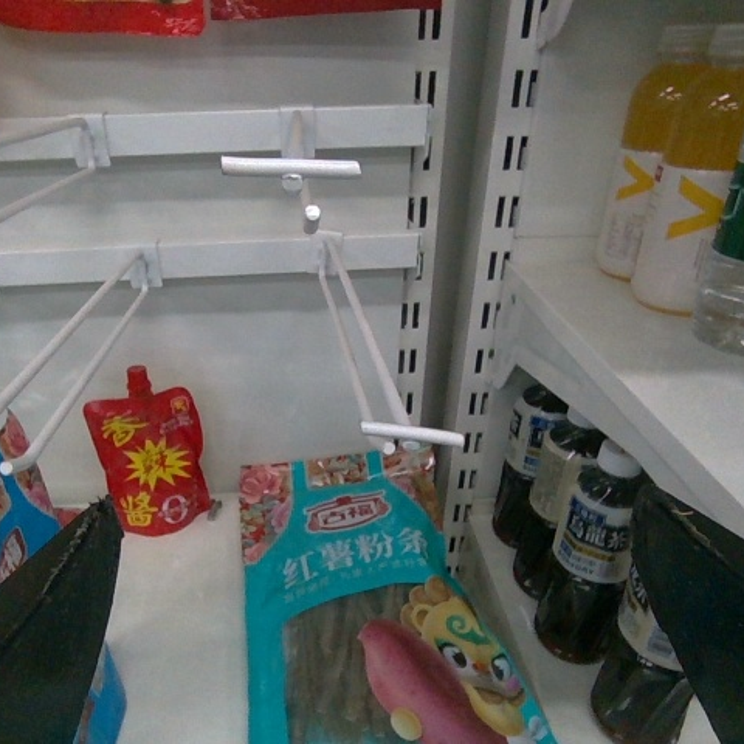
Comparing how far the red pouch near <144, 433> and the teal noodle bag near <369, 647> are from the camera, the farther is the red pouch.
